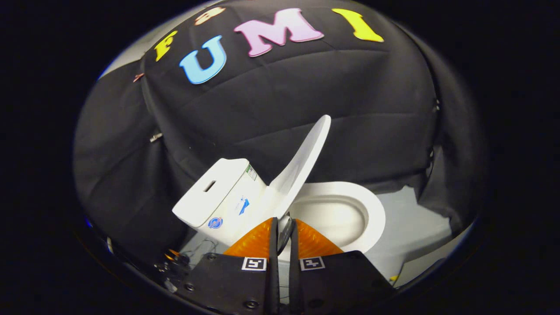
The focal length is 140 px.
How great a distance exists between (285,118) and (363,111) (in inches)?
14.22

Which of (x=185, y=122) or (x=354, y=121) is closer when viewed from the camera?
(x=354, y=121)

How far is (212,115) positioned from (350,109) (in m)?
0.693

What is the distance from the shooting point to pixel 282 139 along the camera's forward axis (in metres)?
0.717

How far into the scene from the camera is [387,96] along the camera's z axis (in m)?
0.415

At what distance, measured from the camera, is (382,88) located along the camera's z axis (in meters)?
0.401

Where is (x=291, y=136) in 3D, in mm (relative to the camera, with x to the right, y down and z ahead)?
(56, -121, 692)

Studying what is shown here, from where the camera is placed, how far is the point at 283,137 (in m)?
0.706

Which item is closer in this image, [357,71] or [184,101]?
[357,71]

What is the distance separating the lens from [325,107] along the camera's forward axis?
0.546 meters

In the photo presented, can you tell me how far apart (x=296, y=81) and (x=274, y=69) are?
0.117m

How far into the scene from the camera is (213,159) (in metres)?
0.930

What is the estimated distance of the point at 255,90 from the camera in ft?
1.861

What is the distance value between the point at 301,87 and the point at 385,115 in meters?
0.401

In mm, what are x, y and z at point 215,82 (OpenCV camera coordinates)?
(-321, -430, 552)

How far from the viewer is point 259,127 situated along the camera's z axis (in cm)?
69.4

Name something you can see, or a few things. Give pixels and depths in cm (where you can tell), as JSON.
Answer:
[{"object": "toilet lid", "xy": [301, 162]}, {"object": "round bowl", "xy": [334, 219]}, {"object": "tank", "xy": [220, 197]}, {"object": "white toilet seat", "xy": [372, 214]}, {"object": "pale floor", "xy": [411, 227]}, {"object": "black cloth wall", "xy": [262, 105], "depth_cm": 61.2}]
